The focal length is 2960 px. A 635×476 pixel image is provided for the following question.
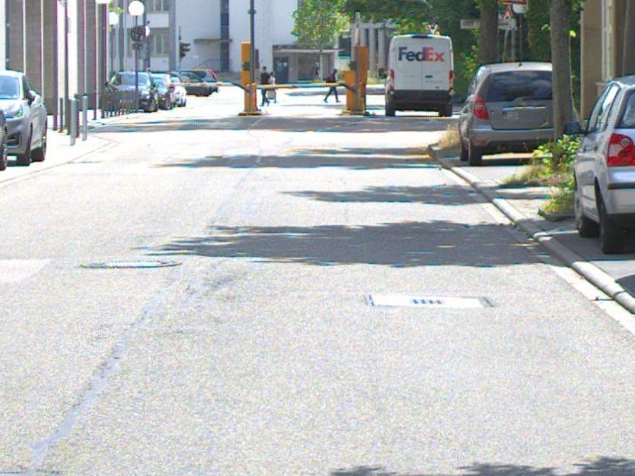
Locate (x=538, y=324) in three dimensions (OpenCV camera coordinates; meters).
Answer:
(1.34, 0.52, 17.98)

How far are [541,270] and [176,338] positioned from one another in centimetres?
660

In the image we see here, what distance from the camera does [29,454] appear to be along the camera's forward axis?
38.6 feet

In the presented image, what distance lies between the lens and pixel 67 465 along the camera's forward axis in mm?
11424

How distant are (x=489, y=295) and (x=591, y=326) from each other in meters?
2.47

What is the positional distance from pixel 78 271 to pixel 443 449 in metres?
10.7

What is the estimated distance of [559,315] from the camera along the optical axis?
18635 mm

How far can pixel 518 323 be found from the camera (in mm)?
17820

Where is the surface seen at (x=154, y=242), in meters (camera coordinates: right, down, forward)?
(-1.43, 0.04, 26.04)

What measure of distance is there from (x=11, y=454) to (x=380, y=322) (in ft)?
20.4

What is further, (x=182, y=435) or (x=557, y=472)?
(x=182, y=435)

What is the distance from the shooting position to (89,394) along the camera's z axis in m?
13.9

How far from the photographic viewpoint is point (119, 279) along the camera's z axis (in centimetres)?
2135

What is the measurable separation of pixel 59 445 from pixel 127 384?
2214mm

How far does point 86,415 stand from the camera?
13.1m

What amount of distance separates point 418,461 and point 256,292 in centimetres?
855

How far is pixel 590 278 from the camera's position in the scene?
72.7 feet

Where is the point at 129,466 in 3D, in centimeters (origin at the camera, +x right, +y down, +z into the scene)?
(-73, 88, 1153)

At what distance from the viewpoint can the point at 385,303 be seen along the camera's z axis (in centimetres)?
1928
